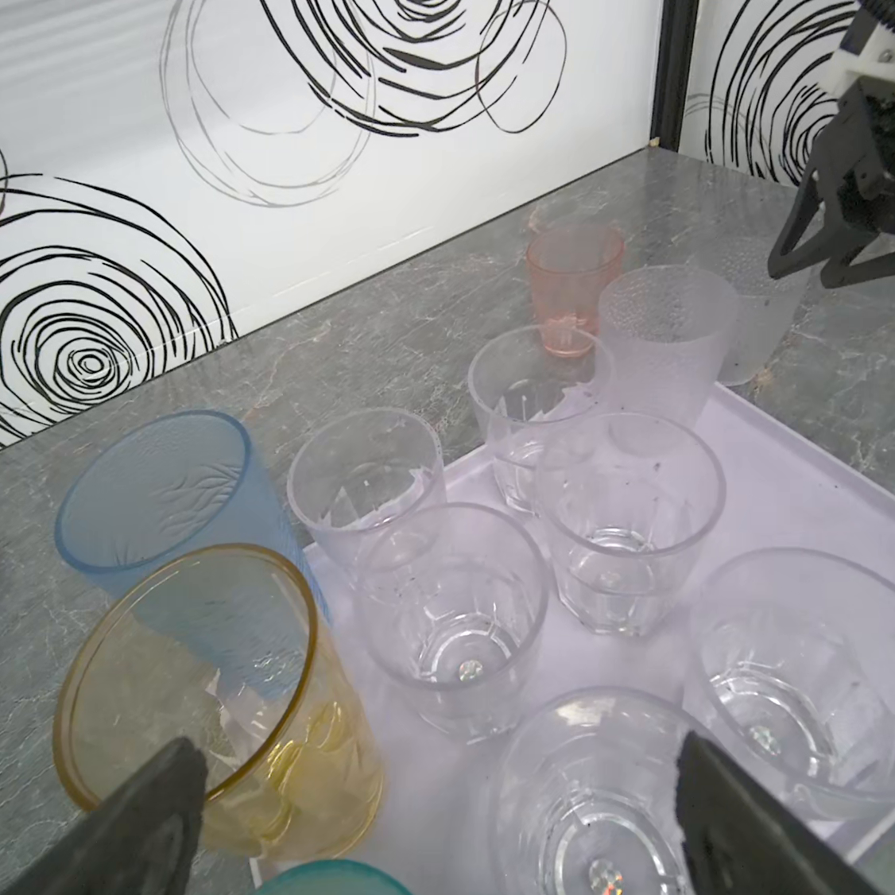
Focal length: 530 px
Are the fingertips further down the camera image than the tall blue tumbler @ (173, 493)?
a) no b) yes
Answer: b
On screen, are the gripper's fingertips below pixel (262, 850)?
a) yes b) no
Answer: b
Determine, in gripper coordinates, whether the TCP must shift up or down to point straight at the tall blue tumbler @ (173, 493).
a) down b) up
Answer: a
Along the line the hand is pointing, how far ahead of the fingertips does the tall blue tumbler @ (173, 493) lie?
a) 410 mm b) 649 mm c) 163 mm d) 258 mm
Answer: c
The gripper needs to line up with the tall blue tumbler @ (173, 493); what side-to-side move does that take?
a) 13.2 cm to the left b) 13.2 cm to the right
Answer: a
